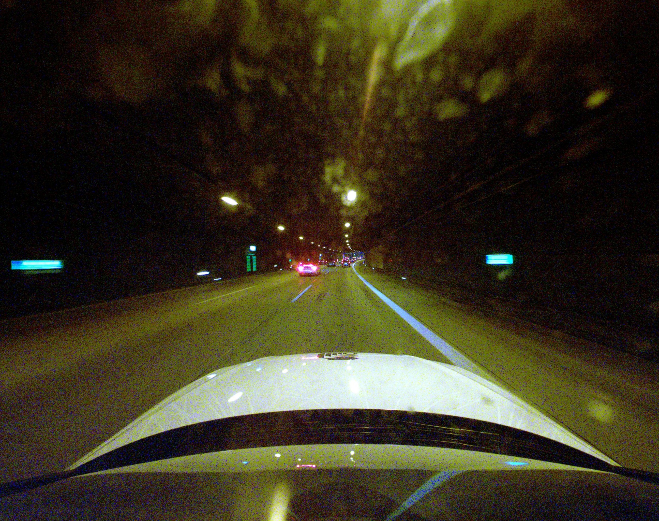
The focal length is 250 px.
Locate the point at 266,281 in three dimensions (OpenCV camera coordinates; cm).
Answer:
(-507, 165, 1845)

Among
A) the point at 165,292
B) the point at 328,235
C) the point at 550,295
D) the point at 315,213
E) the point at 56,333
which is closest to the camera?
the point at 56,333

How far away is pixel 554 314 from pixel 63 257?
16108 millimetres

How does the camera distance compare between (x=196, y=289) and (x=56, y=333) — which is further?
(x=196, y=289)

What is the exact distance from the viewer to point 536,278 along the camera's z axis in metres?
6.94

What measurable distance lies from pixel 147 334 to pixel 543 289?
9800 millimetres

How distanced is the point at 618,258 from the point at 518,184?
3284 millimetres

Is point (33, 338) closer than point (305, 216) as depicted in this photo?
Yes

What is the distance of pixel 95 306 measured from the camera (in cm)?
862

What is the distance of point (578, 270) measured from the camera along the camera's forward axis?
5.71 meters

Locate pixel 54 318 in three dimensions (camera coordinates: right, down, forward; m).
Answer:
(-7.80, 1.62, 6.87)

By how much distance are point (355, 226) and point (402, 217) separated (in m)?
9.29

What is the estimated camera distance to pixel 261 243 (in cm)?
3252

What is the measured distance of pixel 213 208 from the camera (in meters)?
15.4

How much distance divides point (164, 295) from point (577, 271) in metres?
14.6

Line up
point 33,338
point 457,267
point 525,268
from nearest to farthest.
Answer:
point 33,338 → point 525,268 → point 457,267

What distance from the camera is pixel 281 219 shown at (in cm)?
2060

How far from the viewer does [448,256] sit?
12.5 m

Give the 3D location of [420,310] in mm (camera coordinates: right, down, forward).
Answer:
(2524, 1491, 7163)

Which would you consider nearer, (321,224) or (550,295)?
(550,295)

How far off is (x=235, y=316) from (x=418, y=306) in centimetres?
549

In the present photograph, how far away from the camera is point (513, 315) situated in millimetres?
6400

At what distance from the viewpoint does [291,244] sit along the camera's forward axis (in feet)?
160
